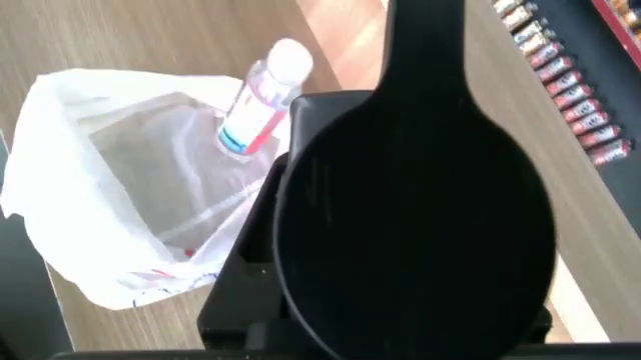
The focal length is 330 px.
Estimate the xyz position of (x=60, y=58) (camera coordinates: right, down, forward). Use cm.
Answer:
(-29.0, -13.3, 36.2)

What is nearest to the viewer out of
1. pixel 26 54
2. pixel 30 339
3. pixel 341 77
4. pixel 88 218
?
pixel 88 218

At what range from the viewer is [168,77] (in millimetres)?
378

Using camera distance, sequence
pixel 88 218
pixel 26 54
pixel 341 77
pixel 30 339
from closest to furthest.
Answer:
pixel 88 218, pixel 26 54, pixel 341 77, pixel 30 339

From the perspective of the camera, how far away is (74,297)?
293mm

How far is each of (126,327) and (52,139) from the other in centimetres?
18.3

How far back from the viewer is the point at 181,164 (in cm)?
38.4

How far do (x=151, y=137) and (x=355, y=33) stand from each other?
0.320m

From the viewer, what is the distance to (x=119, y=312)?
12.06 inches

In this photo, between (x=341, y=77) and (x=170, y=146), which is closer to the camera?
(x=170, y=146)

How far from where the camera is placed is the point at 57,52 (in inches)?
14.28

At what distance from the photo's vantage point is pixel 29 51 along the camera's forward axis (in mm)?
349

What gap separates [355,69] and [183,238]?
347 mm

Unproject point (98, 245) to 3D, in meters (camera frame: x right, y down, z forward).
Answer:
(-0.187, 0.057, 0.273)

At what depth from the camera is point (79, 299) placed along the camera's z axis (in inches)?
11.61

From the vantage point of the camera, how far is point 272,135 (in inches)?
16.45

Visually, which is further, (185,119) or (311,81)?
(311,81)

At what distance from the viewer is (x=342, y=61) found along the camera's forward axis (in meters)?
0.521

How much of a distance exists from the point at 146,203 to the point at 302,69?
0.716 ft

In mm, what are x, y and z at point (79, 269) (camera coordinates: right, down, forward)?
(-211, 81, 284)

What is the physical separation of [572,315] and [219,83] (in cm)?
41.4

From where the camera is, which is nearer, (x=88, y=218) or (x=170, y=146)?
(x=88, y=218)

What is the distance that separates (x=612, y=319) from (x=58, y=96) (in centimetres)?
51.1
